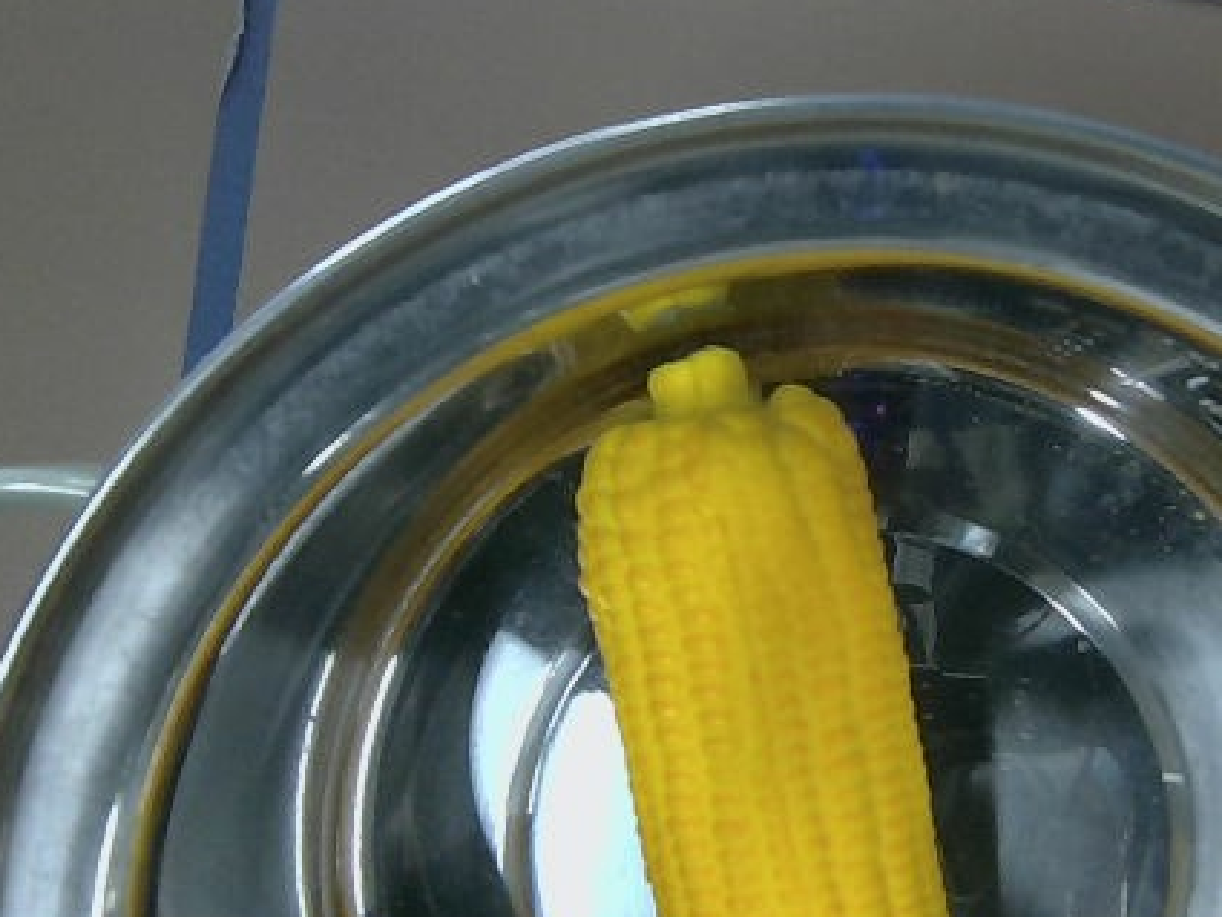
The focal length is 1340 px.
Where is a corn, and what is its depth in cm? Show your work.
Location: (728, 536)
Edge pixels: (636, 809), (919, 746)
Apparent size = √((919 - 636)² + (809 - 746)²) = 290 px
True size ≈ 4.5 cm
Distance from the camera = focal length · true size / apparent size = 1340 · 4.5 / 290 = 20.8 cm
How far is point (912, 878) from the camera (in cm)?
20.7
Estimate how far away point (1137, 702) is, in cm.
25.5
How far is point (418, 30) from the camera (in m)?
0.299
